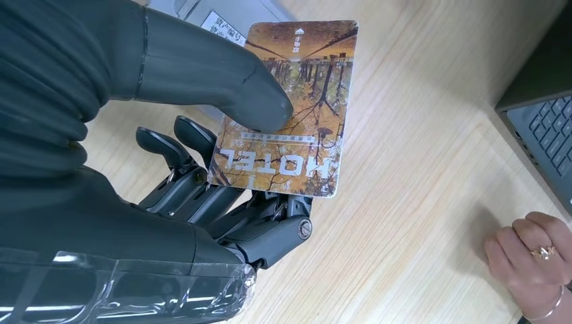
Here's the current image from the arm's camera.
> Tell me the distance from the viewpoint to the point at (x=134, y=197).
About 214 mm.
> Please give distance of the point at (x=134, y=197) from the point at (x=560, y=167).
About 419 mm.
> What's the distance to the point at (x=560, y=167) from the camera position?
About 309 mm.
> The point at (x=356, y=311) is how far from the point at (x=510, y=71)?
About 289 mm.
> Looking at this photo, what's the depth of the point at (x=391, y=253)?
About 300 mm.
